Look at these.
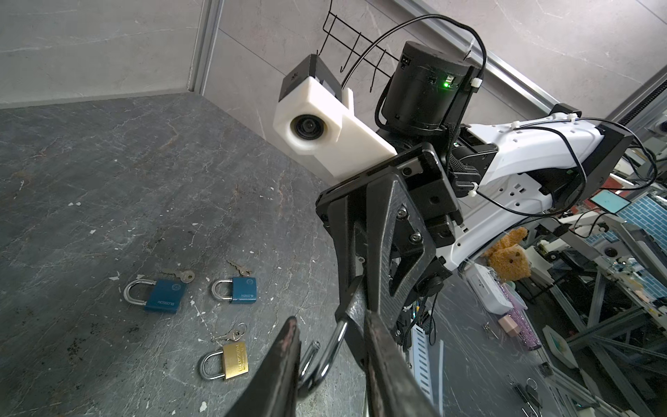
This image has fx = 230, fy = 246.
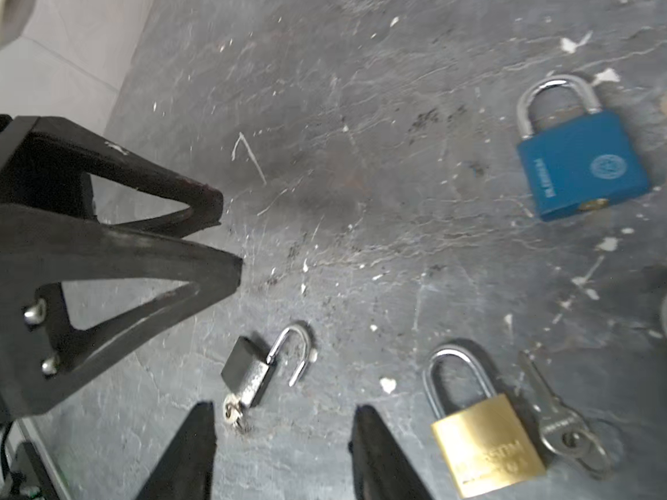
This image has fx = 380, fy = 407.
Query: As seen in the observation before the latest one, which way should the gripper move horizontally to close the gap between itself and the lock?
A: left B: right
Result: A
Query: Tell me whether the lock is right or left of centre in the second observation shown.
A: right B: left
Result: A
